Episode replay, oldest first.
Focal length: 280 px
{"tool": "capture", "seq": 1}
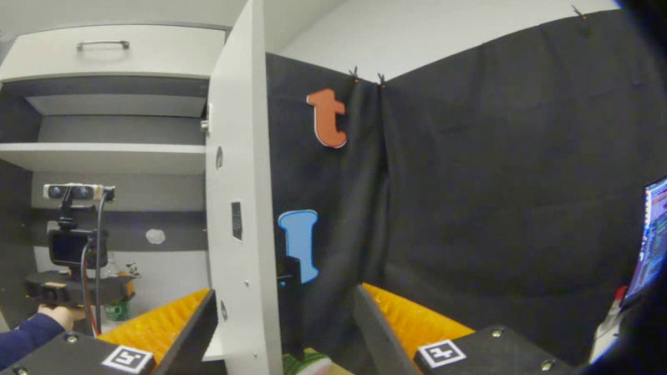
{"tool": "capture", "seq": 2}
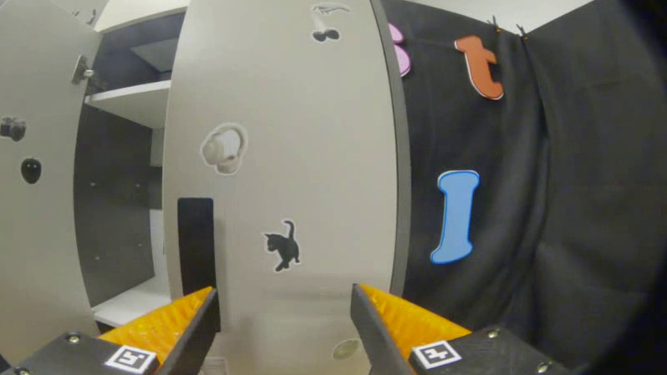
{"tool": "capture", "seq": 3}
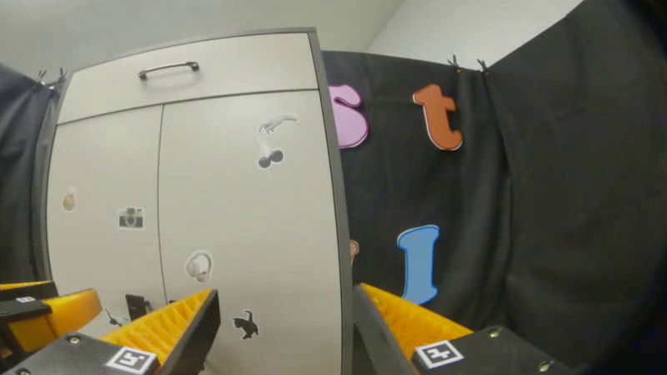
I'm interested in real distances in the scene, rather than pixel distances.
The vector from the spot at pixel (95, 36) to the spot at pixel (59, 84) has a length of 128.1cm.
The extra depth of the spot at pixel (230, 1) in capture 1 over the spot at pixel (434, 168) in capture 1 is 38.5cm.
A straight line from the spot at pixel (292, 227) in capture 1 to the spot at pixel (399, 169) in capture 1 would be 56.5cm long.
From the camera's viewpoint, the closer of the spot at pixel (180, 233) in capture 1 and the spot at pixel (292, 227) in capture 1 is the spot at pixel (180, 233) in capture 1.
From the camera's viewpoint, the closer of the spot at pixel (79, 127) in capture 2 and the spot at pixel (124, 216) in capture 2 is the spot at pixel (79, 127) in capture 2.
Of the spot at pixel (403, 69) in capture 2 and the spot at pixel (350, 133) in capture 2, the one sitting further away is the spot at pixel (403, 69) in capture 2.
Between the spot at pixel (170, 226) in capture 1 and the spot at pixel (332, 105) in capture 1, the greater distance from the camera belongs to the spot at pixel (332, 105) in capture 1.
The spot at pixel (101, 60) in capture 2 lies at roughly 29.6cm from the camera.
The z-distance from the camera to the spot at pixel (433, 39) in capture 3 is 135.5cm.
